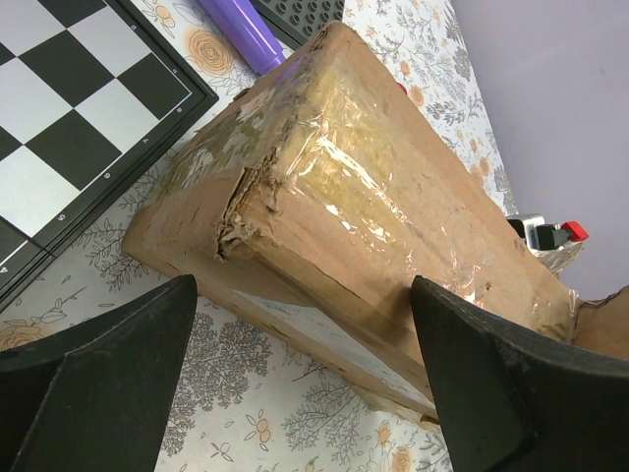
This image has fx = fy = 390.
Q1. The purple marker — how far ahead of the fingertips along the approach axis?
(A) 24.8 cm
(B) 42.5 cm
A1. A

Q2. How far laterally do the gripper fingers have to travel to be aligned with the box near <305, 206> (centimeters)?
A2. Right by 0.1 cm

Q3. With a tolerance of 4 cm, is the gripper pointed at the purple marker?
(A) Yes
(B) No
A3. B

